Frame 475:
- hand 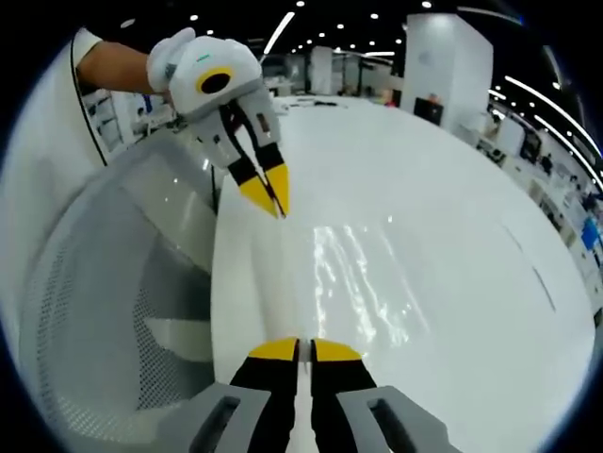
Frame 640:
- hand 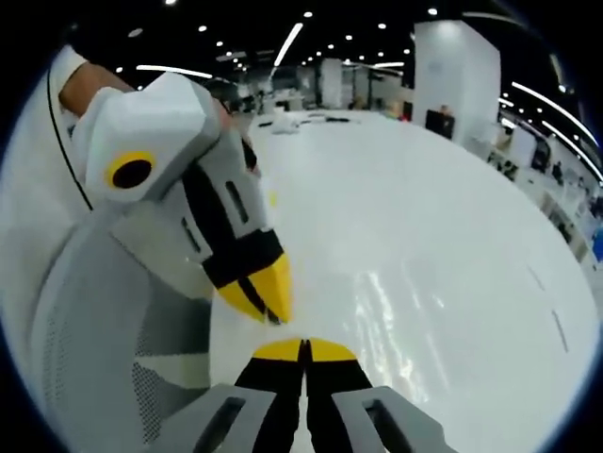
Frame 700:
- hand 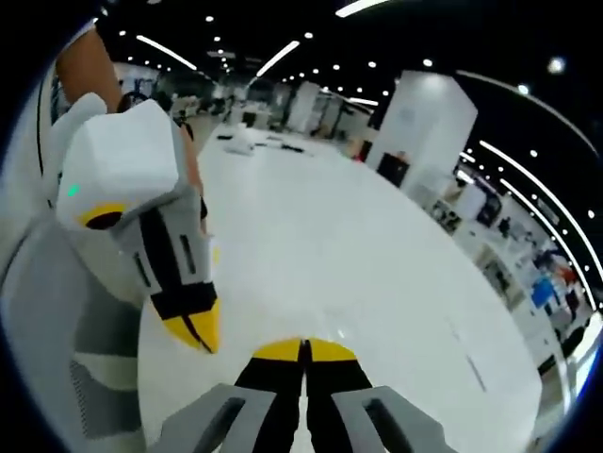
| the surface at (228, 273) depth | 29.1 centimeters |
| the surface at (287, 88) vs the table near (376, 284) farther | the surface at (287, 88) |
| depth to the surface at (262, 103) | 379.7 centimeters |
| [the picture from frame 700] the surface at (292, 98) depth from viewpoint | 383.7 centimeters |
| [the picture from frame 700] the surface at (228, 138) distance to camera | 93.1 centimeters |
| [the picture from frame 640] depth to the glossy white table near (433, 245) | 25.4 centimeters |
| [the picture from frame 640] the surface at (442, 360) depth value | 13.8 centimeters |
